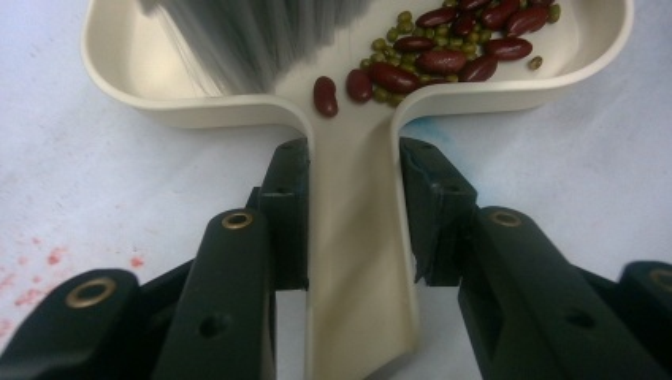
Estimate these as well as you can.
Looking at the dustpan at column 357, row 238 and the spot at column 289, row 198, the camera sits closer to the spot at column 289, row 198.
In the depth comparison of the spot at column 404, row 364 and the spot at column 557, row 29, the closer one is the spot at column 404, row 364.
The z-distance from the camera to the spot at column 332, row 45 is 12.7 centimeters.
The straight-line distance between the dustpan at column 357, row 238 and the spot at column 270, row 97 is 5.0 centimeters.
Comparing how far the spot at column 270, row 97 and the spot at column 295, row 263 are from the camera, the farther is the spot at column 270, row 97.
